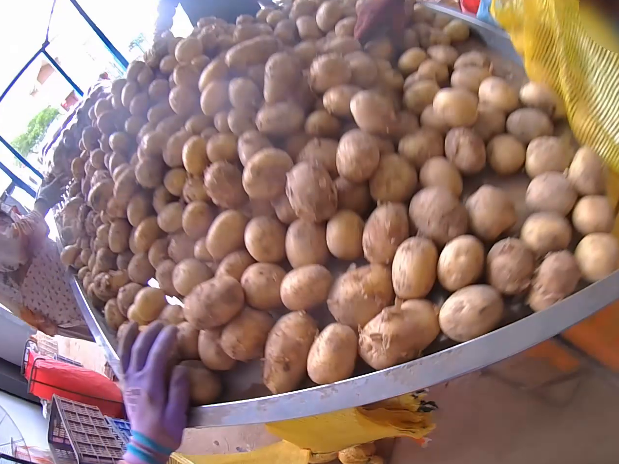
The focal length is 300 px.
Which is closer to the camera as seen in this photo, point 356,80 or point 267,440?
point 356,80

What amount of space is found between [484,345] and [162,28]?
164.1 cm

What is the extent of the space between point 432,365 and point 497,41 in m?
0.561

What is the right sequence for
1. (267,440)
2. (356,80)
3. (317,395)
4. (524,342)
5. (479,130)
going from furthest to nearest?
(267,440), (356,80), (479,130), (317,395), (524,342)

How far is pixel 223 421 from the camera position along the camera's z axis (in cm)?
26.2

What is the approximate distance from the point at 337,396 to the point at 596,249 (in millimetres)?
283

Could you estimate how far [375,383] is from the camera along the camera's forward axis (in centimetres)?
22.2

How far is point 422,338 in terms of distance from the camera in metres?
0.246

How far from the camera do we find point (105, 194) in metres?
0.494

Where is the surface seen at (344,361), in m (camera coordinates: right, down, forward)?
(0.030, 0.118, 0.255)

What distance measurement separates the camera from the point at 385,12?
419 mm

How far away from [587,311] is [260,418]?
12.80 inches

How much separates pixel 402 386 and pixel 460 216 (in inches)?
6.67

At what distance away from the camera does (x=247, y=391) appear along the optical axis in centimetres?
32.6

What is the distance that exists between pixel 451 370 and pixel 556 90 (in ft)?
1.215

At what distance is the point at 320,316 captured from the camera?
1.079 ft

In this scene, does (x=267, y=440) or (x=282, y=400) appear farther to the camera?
(x=267, y=440)

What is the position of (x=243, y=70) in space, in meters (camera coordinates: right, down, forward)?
(-0.119, -0.272, 0.449)

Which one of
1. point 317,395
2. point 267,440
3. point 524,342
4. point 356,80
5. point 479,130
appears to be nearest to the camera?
point 524,342

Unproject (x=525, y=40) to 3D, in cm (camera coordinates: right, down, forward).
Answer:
(27.5, -27.0, 26.4)

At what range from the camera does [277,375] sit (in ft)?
0.912

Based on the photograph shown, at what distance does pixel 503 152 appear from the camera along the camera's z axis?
0.294 m
